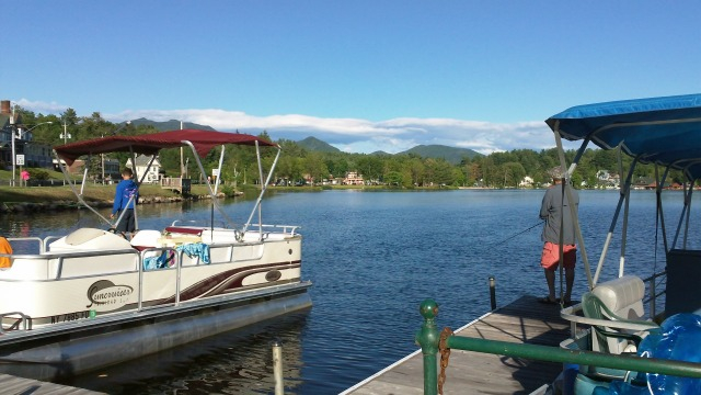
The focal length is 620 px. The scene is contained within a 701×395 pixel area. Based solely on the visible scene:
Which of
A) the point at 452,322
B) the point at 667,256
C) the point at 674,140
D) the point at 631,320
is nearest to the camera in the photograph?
the point at 631,320

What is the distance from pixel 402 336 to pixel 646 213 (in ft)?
160

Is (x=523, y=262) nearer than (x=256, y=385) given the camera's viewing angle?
No

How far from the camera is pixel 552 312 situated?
10852 mm

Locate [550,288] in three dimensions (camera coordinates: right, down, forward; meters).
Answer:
(3.54, 1.60, 11.04)

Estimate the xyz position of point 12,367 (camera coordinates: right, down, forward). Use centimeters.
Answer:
(-471, 236, 869)

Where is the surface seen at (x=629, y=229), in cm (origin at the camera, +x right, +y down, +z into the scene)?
(1697, 197, 3791)

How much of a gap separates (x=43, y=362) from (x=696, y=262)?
9.19m

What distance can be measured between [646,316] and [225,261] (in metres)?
7.73

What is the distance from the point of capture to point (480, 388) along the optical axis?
22.4 ft

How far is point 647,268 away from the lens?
23.0 meters

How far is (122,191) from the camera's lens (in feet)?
43.0

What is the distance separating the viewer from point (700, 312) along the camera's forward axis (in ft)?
16.8

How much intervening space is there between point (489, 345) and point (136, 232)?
1129 centimetres

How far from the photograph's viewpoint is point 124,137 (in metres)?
11.6

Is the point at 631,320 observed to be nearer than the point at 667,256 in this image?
Yes

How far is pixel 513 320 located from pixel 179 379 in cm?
550

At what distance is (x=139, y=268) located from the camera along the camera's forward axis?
34.7ft

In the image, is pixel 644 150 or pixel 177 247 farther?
pixel 177 247

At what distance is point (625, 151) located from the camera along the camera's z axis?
24.7ft

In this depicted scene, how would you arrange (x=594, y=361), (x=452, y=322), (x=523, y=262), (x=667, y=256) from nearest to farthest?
(x=594, y=361), (x=667, y=256), (x=452, y=322), (x=523, y=262)

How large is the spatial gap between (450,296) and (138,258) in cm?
963

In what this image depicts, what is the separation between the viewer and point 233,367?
10.8 metres
